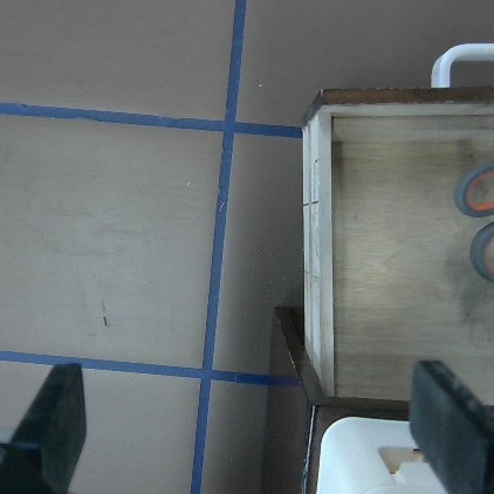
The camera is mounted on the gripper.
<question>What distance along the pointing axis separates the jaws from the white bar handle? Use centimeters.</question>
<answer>22.2 centimeters from the fingertips.</answer>
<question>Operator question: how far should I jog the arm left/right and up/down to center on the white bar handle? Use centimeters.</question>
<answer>Go 15.0 centimeters right and 11.4 centimeters up.</answer>
